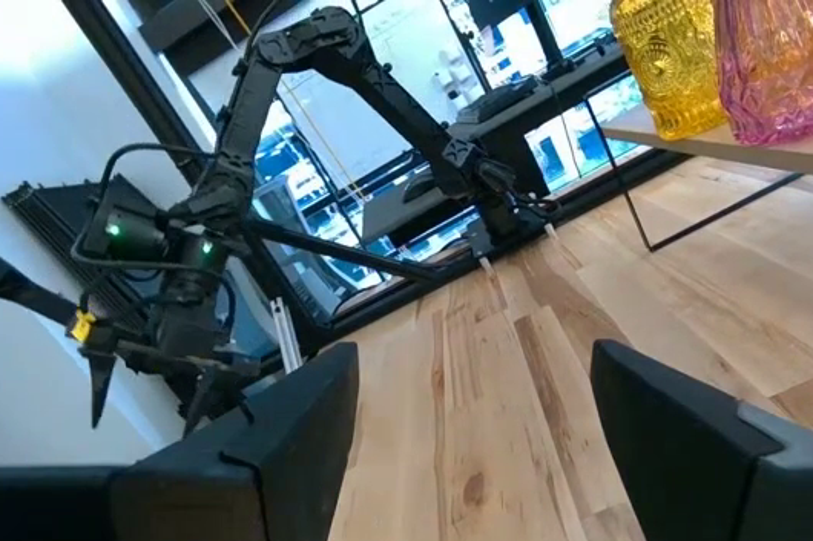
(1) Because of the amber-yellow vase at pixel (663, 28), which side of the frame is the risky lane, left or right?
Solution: Right
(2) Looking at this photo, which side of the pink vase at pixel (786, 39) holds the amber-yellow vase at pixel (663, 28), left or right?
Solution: Left
